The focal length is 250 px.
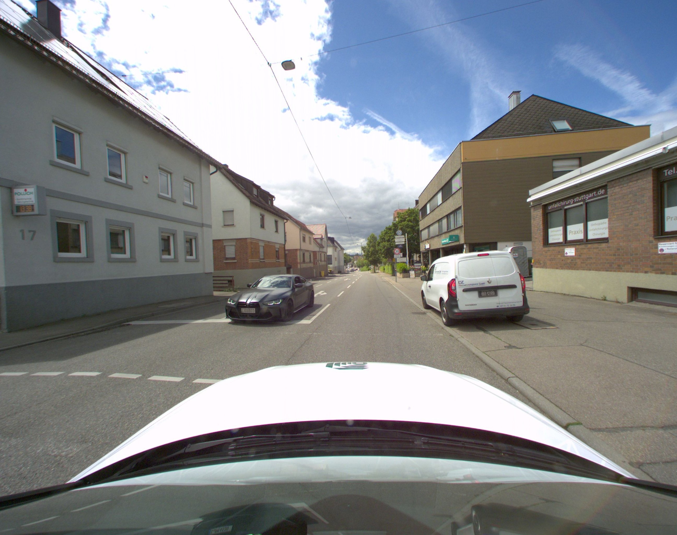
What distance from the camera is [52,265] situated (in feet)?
26.6

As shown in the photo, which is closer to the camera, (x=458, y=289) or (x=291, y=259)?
(x=458, y=289)

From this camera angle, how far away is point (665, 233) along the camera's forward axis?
21.7ft

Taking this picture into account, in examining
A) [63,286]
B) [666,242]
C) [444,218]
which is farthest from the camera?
[444,218]

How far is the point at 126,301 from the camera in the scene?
34.2 ft

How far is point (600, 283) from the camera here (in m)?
8.36

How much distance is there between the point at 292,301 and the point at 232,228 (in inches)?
651

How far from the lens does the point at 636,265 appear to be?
7193 mm

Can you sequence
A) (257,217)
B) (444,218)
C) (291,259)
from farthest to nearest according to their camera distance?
(291,259) → (444,218) → (257,217)

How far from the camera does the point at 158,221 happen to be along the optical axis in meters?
12.3

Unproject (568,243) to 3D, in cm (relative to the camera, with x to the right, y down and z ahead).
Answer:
(861, -85, 970)

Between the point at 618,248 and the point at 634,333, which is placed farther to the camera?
the point at 618,248

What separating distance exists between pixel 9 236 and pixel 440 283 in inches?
476

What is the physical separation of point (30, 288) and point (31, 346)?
2.64m

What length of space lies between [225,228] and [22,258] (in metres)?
14.5

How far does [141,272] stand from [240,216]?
11.4 m

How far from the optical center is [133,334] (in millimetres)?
6725

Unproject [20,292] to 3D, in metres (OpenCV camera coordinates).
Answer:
(-9.31, 0.75, 7.31)

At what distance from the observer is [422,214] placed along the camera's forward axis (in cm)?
3605

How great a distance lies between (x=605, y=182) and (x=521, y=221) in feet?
41.7

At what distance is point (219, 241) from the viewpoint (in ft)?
72.4

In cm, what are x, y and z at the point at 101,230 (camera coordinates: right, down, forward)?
(-919, -135, 962)
